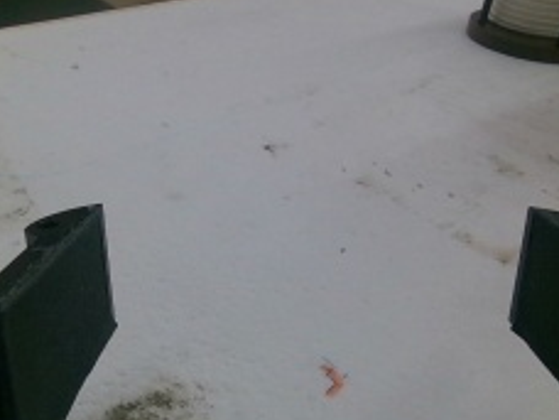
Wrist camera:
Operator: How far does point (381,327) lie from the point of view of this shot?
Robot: 6.7 inches
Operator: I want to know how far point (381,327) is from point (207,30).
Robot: 12.8 inches
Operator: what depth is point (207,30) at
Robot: 16.8 inches
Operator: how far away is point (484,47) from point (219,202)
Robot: 12.0 inches
